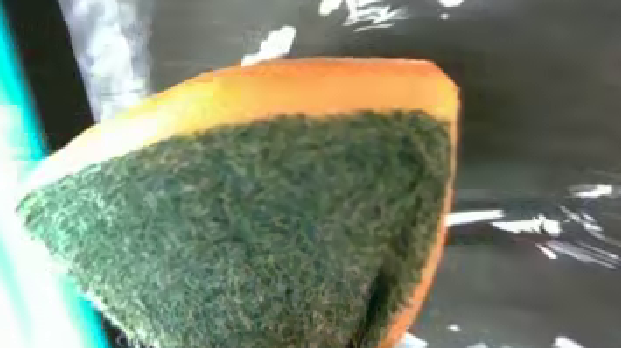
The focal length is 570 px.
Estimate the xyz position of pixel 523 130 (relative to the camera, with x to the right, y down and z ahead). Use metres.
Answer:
(0.053, -0.011, 0.148)

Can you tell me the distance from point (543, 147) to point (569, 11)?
3.3 cm

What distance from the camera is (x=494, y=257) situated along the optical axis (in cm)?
15.7

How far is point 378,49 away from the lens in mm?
149

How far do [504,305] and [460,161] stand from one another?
0.042 meters

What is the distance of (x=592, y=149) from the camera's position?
0.146 metres

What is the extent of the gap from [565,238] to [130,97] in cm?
12.6

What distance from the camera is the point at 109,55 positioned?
163 mm

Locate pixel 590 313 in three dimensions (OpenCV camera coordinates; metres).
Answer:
(0.074, 0.037, 0.155)

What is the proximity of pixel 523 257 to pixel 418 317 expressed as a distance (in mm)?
33

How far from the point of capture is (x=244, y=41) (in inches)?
6.12

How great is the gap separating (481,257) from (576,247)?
0.077 ft

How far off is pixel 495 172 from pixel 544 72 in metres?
0.027

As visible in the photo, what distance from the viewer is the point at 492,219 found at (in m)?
0.154

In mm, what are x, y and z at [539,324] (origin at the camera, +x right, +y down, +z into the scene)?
(62, 41, 159)

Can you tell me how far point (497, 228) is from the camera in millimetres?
155

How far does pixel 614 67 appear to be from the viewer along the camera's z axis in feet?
0.463

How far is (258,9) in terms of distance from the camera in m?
0.153
